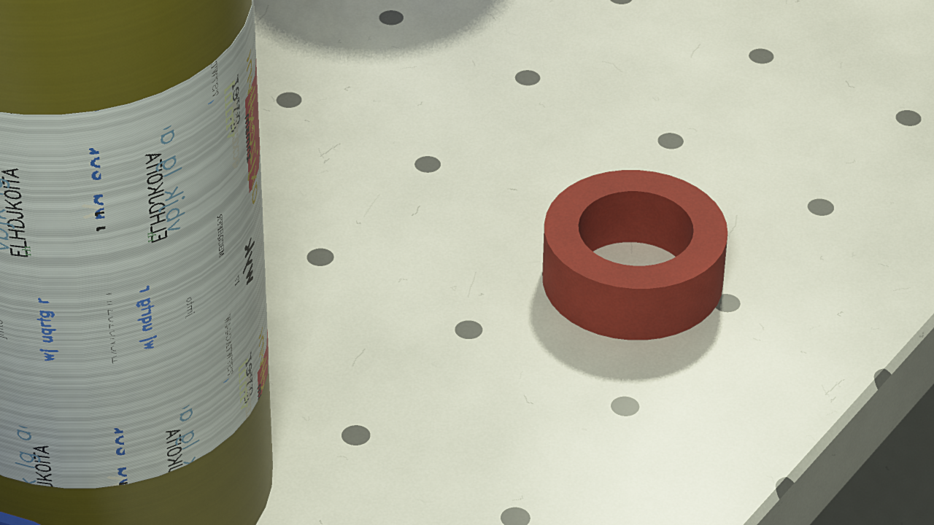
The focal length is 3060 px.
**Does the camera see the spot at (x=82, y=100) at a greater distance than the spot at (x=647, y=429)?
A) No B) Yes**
A

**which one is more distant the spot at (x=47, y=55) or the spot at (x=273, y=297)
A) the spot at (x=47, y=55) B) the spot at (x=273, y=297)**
B

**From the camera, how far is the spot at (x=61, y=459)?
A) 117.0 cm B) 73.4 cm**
B

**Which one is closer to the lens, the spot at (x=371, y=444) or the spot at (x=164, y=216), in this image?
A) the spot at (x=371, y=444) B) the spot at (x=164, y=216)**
B

